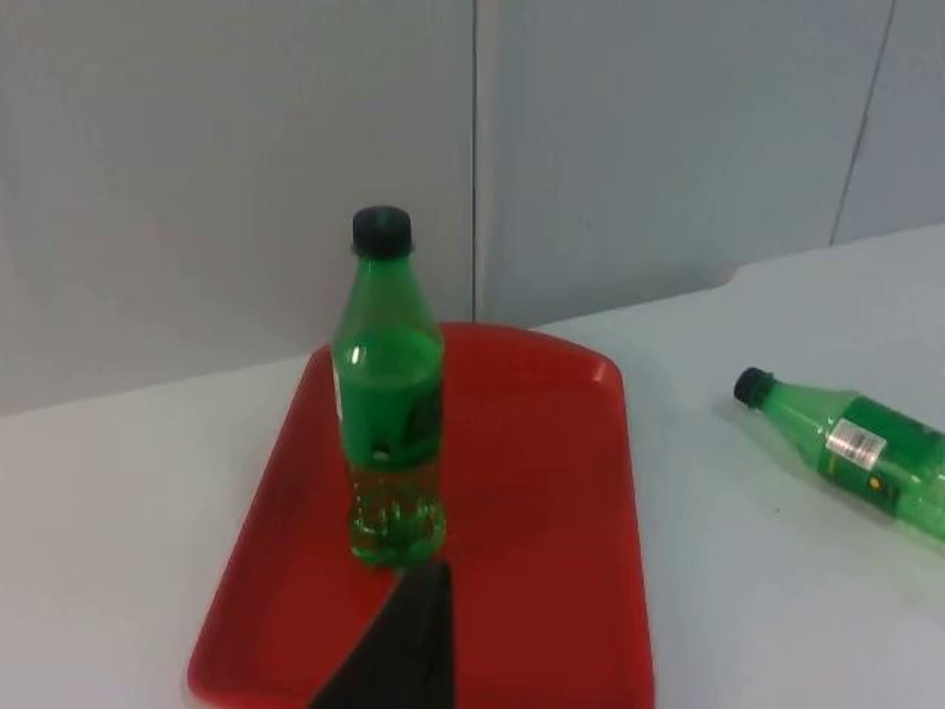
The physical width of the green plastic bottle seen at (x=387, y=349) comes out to 57 millimetres.
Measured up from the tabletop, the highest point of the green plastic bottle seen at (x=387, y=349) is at 238 millimetres.
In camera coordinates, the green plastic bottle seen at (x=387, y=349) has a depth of 474 millimetres.
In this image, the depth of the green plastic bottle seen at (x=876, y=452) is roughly 606 millimetres.
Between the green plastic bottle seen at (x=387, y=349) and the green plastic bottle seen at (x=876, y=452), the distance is 345 millimetres.
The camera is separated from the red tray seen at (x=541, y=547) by 591 millimetres.
